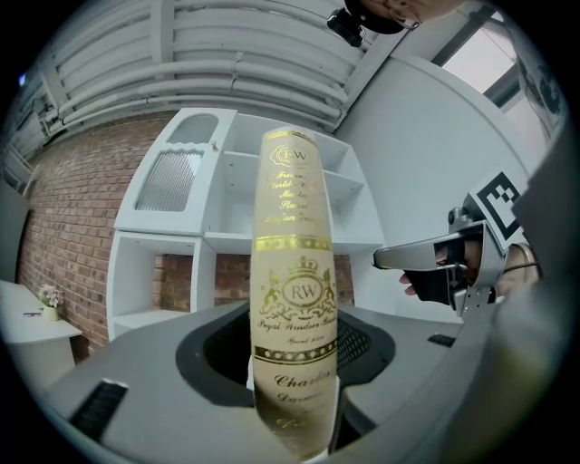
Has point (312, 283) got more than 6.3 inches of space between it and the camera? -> nope
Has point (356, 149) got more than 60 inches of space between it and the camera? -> nope
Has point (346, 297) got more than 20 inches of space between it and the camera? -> yep
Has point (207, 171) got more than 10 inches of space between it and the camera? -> yep
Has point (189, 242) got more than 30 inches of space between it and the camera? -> nope
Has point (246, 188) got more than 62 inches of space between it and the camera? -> nope
